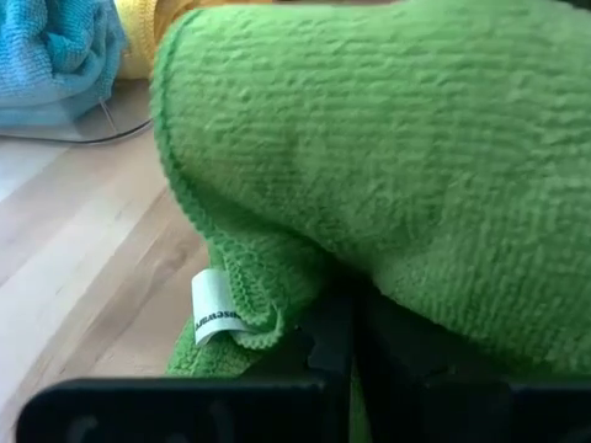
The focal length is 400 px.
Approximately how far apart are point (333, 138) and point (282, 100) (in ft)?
0.040

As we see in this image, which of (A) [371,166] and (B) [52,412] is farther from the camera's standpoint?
(A) [371,166]

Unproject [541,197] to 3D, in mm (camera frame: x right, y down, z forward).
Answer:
(43, -4, 67)

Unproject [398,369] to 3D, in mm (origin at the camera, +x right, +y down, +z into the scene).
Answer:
(17, 24, 64)

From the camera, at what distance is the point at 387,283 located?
0.084 m

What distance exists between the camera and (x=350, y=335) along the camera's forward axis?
0.075 meters

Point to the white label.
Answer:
(213, 307)

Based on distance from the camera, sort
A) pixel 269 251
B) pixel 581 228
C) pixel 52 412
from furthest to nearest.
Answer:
pixel 269 251 → pixel 581 228 → pixel 52 412

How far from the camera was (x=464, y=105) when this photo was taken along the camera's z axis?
0.227 ft

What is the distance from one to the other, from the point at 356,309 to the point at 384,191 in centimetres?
2.8

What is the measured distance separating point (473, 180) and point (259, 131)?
0.134 feet

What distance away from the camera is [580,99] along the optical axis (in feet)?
0.215

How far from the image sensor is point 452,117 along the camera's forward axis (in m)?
0.070

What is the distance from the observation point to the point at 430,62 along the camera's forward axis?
7.2cm

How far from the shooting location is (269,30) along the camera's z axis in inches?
3.16

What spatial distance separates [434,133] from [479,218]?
0.018 metres

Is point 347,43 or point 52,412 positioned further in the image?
point 347,43

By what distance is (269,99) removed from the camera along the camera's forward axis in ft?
0.252
